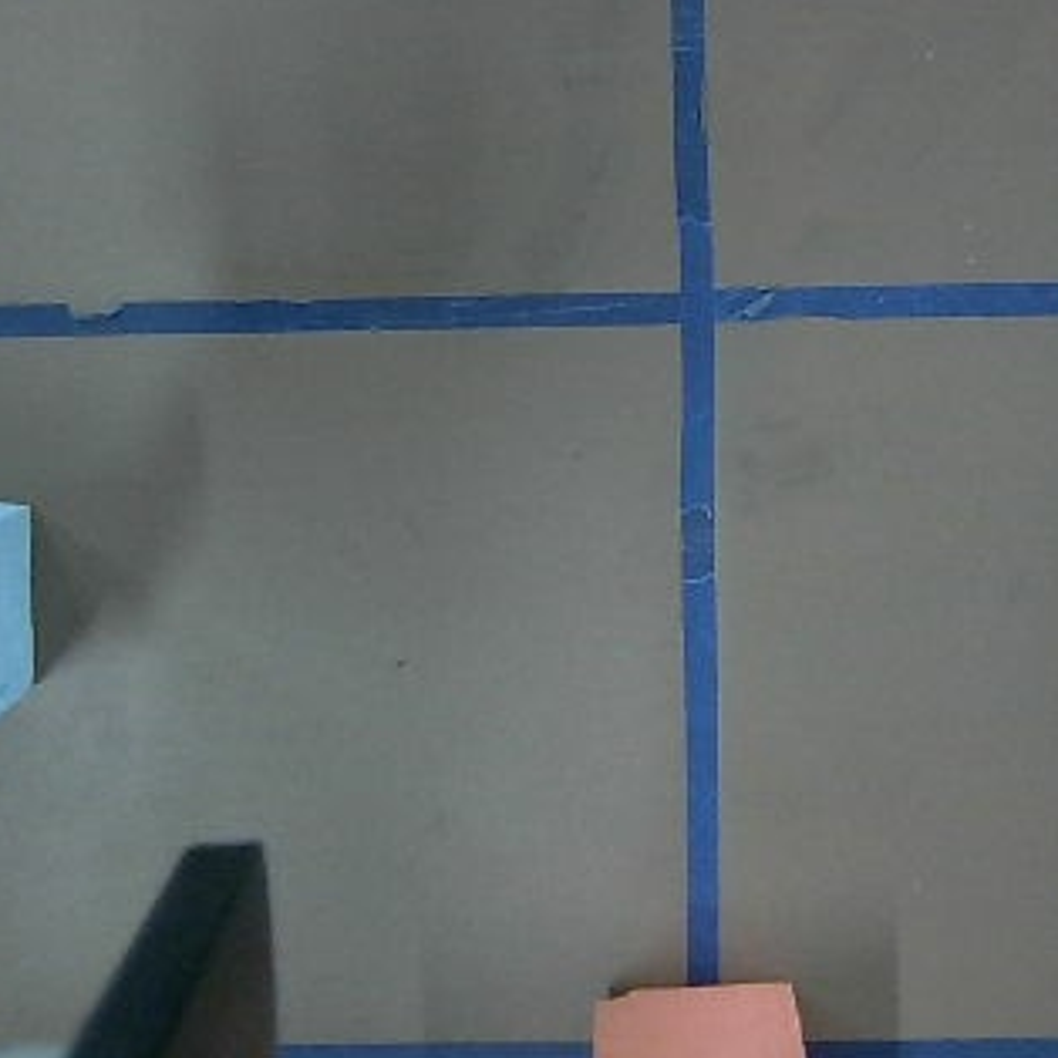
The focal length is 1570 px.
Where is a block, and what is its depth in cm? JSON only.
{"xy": [675, 1049], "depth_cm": 45.8}
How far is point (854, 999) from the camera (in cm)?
49.2
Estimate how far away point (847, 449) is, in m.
0.47
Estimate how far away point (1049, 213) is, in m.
0.47
